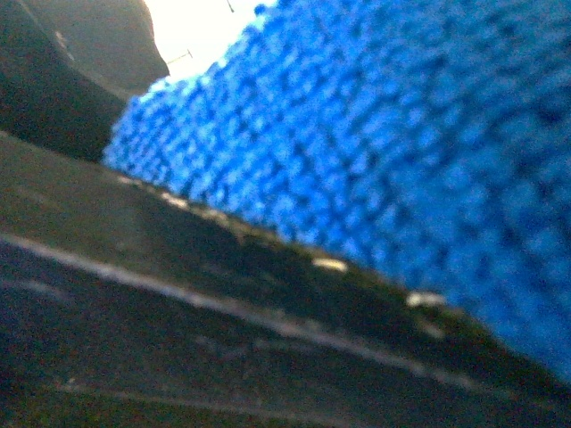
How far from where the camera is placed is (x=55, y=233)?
4.5 centimetres

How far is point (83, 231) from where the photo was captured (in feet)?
0.153
